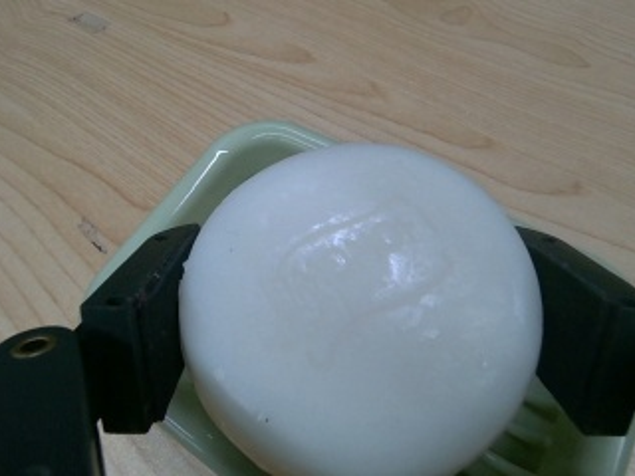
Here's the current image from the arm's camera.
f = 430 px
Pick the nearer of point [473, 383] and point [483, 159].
Point [473, 383] is in front.
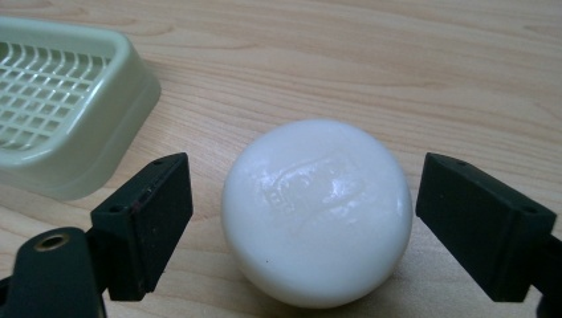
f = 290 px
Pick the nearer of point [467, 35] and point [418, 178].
Point [418, 178] is in front.
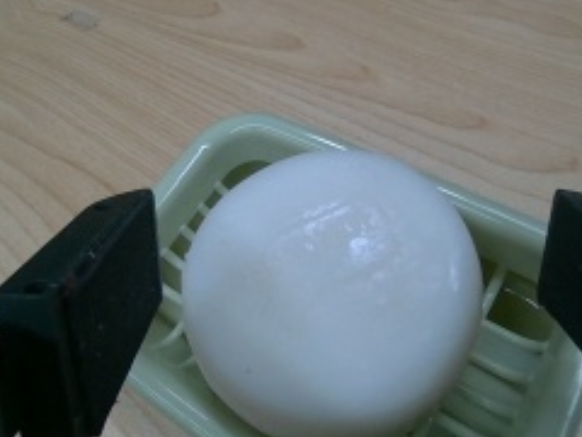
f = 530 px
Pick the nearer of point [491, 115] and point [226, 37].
Point [491, 115] is in front.
